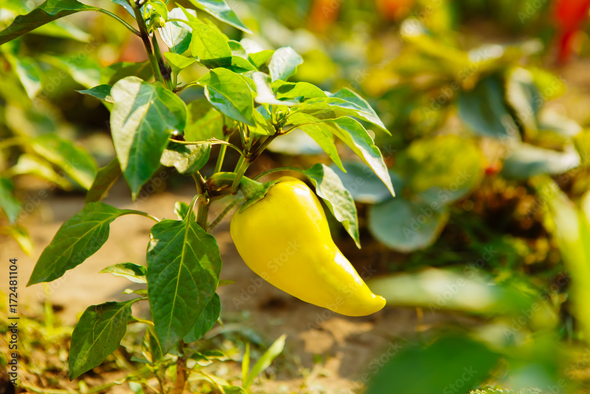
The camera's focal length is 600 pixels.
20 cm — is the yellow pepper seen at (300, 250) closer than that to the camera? nope
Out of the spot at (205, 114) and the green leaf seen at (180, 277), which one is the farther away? the spot at (205, 114)
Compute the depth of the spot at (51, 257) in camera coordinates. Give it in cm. roughly 38.8 cm
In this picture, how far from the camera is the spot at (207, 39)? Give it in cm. roughly 36.7 cm
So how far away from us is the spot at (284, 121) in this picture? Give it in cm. roughly 37.9 cm
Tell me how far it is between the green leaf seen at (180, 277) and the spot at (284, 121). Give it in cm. roughly 11.5 cm
